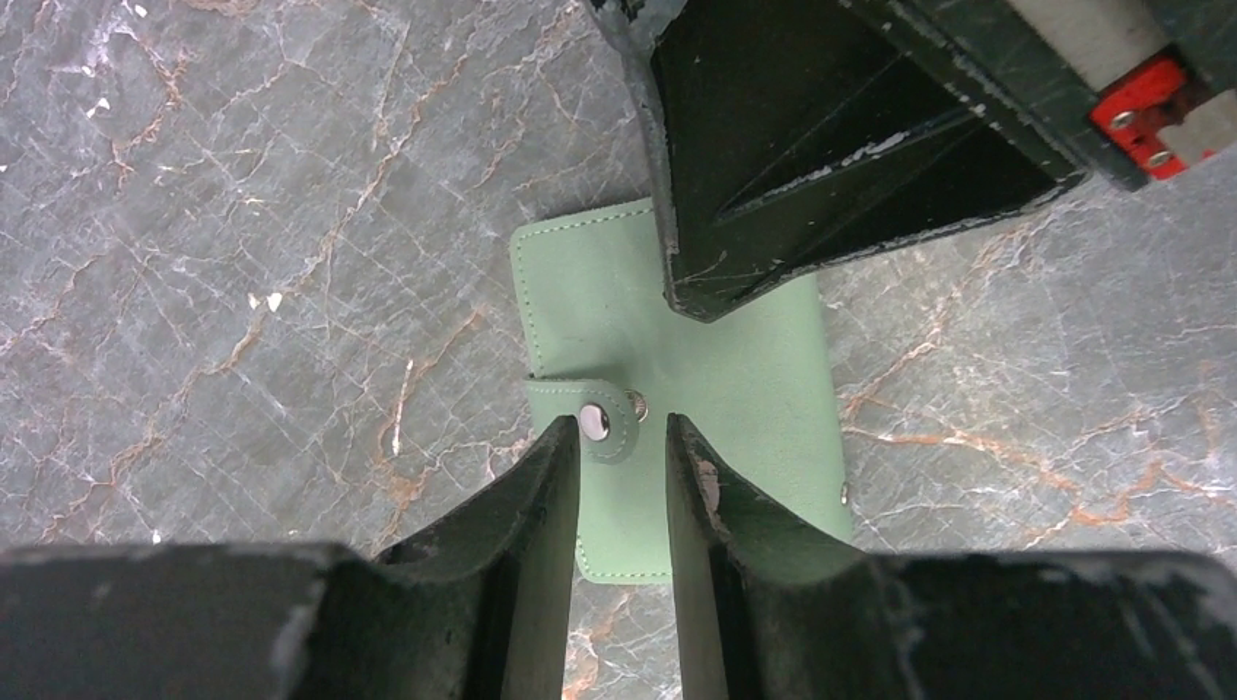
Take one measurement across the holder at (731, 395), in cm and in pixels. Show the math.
True span ≈ 8.3 cm
Edge pixels: (530, 411), (827, 363)
Span in pixels = √((827 - 530)² + (411 - 363)²) = 301 px
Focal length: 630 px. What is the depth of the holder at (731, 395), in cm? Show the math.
Depth = focal length × true span / span in pixels = 630 × 8.3 / 301 = 17.4 cm
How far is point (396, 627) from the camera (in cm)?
4.2
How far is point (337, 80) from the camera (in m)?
0.18
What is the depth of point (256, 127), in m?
0.19
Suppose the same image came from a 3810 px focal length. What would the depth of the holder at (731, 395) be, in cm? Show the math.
Depth = focal length × true span / span in pixels = 3810 × 8.3 / 301 = 105.1 cm
